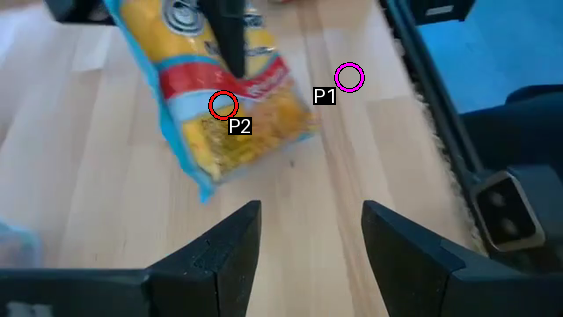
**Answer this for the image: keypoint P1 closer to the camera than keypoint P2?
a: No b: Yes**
a

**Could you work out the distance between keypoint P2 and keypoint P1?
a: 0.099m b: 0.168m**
b

